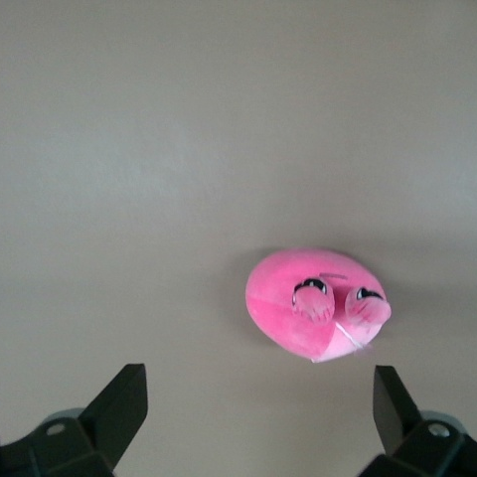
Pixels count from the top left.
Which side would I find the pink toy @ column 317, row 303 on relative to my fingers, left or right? Right, judging by the image.
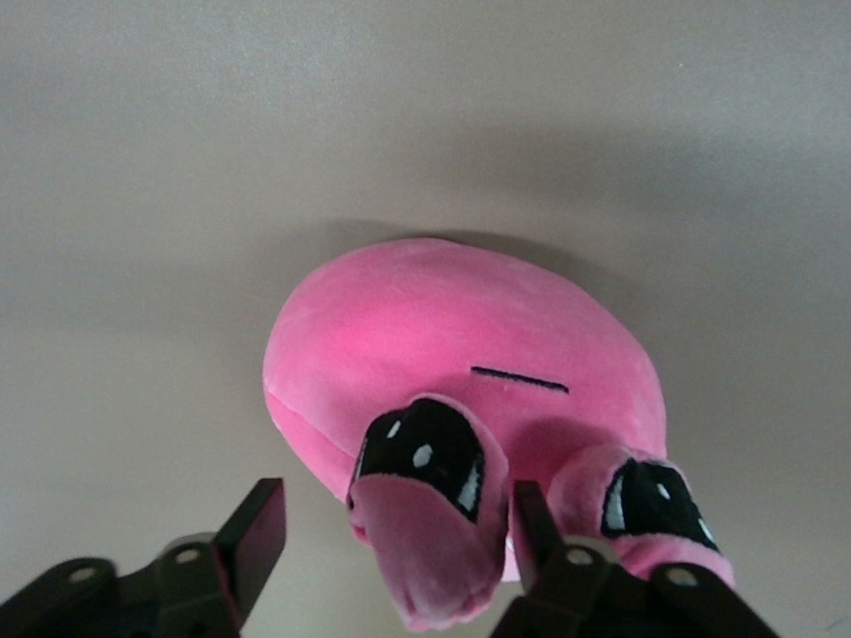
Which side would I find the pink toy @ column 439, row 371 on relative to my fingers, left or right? Right, judging by the image.
